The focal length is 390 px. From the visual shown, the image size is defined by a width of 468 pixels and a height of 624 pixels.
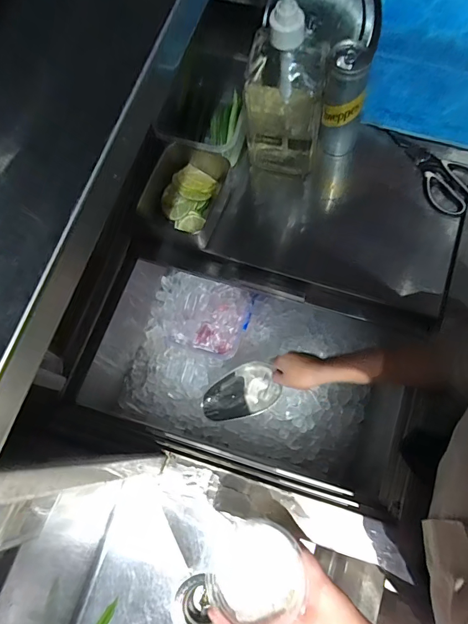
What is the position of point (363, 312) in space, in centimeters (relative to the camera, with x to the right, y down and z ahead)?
(19.7, 0.4, 57.4)

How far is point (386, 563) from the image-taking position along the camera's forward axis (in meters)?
0.434

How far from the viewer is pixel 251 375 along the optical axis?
0.668 m

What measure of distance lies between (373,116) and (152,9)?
1.174 feet

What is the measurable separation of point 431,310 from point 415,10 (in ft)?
1.888

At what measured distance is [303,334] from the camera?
2.698 ft

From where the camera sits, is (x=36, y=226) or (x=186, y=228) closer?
(x=36, y=226)

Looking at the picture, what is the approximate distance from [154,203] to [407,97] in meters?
0.457

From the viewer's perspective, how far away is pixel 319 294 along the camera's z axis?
0.584 m

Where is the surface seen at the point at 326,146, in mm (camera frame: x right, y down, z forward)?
(155, -264, 655)

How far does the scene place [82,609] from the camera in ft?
2.400

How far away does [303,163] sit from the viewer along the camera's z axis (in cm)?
63.7

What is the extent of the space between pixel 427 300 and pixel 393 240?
0.121 metres

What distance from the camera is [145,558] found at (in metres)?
0.749

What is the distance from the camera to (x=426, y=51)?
68.9 centimetres

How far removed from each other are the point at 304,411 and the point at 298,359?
0.286 meters

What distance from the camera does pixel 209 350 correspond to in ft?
2.521

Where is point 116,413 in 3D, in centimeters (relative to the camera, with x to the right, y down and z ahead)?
(-20.8, 19.1, 71.4)

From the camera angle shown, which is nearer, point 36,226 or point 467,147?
point 36,226

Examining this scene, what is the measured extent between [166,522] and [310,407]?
1.252 ft

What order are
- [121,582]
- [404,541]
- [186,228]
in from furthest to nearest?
[121,582] > [186,228] > [404,541]

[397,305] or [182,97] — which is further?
[182,97]

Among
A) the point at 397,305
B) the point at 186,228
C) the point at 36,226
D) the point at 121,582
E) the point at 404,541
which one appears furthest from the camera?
the point at 121,582
